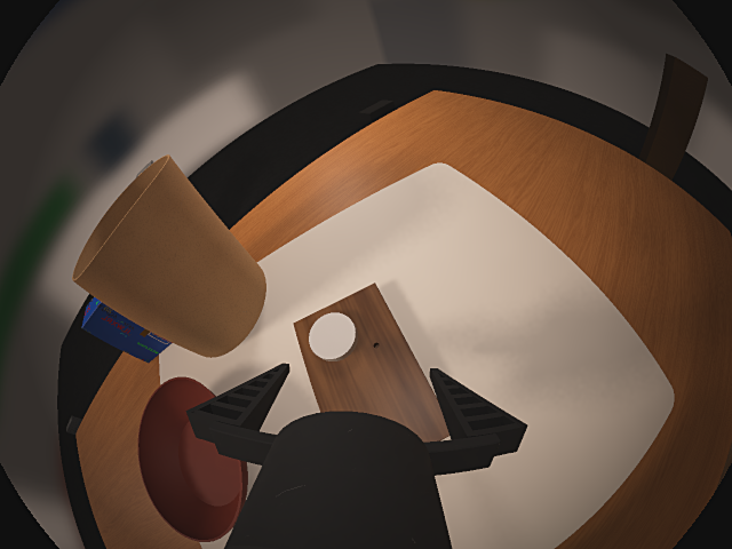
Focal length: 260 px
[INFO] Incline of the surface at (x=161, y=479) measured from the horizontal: 52 deg
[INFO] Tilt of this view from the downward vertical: 36 deg
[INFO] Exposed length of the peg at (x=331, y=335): 7 millimetres
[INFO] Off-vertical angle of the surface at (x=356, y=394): 90 deg
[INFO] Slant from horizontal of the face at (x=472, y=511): 0 deg
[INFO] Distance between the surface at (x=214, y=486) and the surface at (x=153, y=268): 195 millimetres
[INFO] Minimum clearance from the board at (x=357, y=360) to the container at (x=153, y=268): 52 millimetres
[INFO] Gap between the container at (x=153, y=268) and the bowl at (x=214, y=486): 32 millimetres
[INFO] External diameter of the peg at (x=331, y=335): 38 millimetres
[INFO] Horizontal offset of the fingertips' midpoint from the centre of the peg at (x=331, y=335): 43 millimetres
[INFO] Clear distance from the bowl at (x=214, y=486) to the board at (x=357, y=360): 65 millimetres
